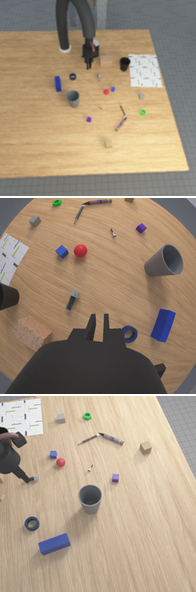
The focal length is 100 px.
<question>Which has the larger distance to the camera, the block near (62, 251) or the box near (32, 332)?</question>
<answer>The block.</answer>
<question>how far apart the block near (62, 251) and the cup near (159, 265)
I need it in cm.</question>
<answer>24.1 cm.</answer>
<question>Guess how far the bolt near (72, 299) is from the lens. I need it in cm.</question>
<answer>23.5 cm.</answer>
